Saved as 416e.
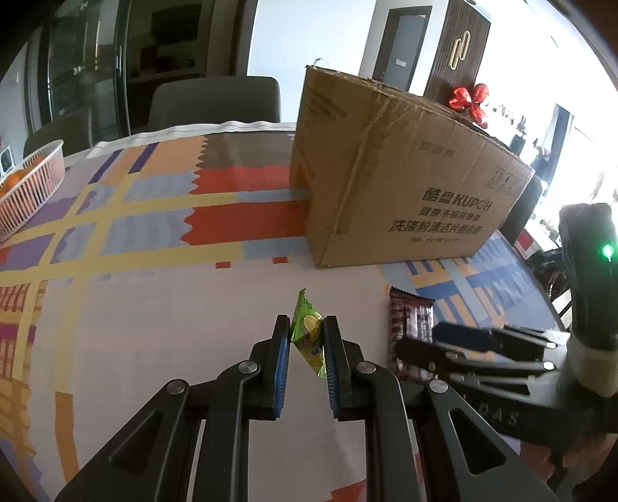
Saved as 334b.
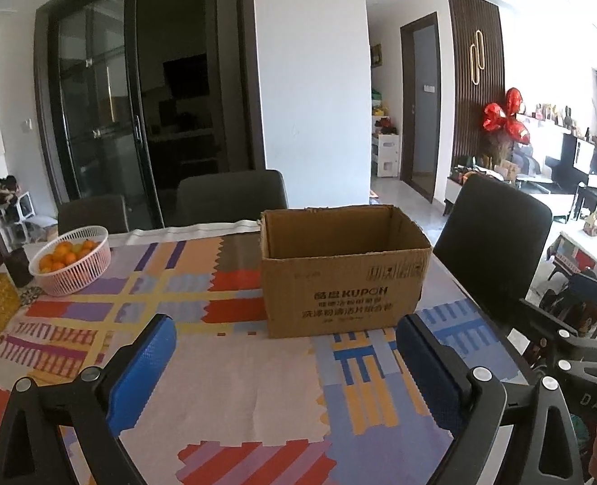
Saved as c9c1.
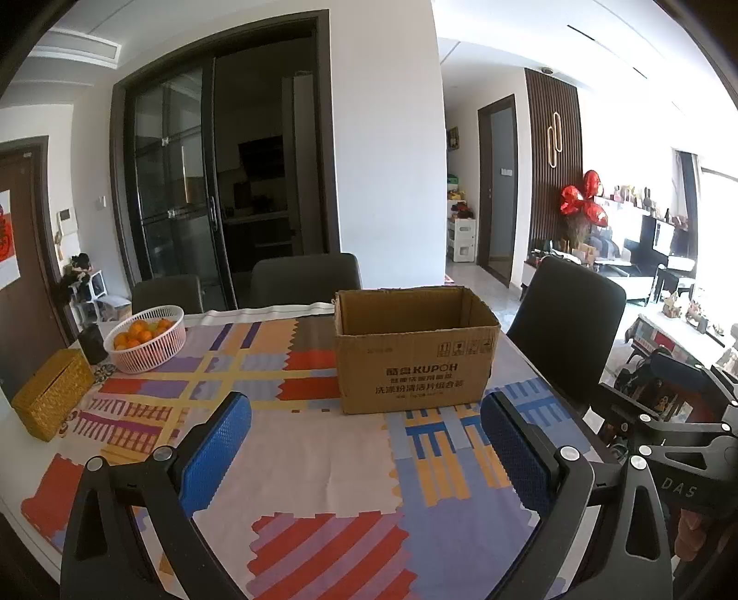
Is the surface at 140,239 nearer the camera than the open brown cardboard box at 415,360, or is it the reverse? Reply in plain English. That's the open brown cardboard box at 415,360.
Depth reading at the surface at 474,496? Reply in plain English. I'd estimate 280 millimetres.
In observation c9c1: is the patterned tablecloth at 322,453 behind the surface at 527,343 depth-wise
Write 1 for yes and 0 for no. 0
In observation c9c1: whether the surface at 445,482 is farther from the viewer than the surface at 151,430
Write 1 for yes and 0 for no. 0
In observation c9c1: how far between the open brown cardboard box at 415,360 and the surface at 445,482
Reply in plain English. Close to 170 millimetres.
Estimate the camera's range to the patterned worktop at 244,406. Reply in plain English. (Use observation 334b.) Somewhere near 306 millimetres.
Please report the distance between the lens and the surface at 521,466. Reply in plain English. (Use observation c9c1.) Roughly 72 millimetres.
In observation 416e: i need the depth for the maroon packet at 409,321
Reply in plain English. The camera is 175 millimetres from the maroon packet at 409,321.
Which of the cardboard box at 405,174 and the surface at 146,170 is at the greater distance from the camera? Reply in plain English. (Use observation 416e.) It would be the surface at 146,170.
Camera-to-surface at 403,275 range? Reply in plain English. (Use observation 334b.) About 358 millimetres from the camera.
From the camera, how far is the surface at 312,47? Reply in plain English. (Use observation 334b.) The camera is 1176 millimetres from the surface at 312,47.
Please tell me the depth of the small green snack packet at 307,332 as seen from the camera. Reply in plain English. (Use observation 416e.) Approximately 103 millimetres.
